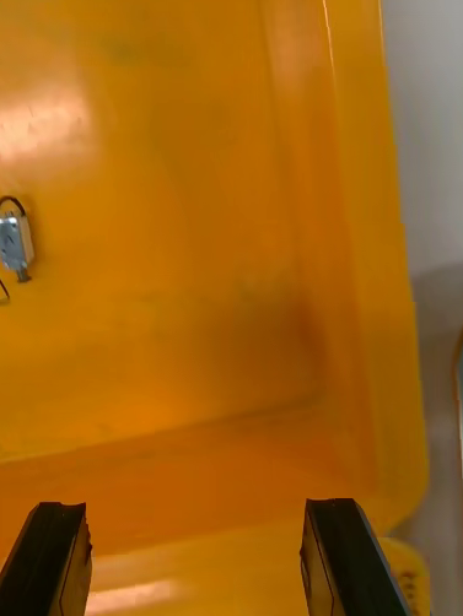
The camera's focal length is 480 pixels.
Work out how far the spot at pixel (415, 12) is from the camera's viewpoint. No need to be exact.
It's 0.18m away.
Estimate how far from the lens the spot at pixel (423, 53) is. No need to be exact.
Estimated at 0.19m.
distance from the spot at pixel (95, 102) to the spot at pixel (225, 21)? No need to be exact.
Roughly 0.06m in a straight line.
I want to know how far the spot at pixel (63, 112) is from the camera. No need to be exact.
The camera is 0.18m from the spot at pixel (63, 112).
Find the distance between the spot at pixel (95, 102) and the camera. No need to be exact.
About 0.18m from the camera.
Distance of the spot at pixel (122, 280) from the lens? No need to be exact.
0.21m from the camera.
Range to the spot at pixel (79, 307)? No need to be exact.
Roughly 0.21m from the viewpoint.
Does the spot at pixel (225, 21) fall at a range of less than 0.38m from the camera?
yes
